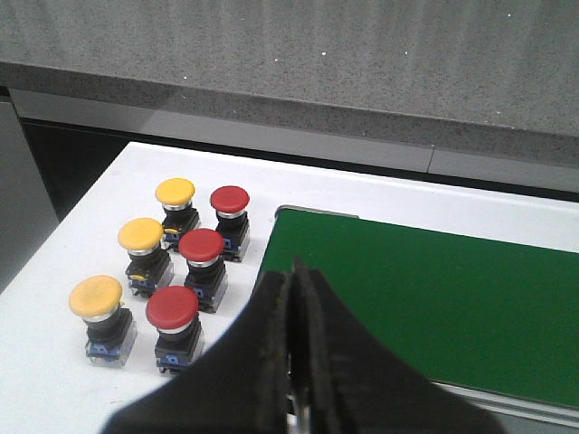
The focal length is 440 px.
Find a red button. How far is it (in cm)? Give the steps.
Pixel: (174, 306)
Endpoints: (146, 307), (197, 307)
Apparent size = 197 - 146 = 51 px
True size ≈ 3.8 cm
Depth = focal length · true size / apparent size = 440 · 3.8 / 51 = 32.8 cm
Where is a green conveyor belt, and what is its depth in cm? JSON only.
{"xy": [479, 312], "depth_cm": 34.6}
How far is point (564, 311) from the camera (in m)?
0.349
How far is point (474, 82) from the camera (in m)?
0.593
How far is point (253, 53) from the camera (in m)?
0.643
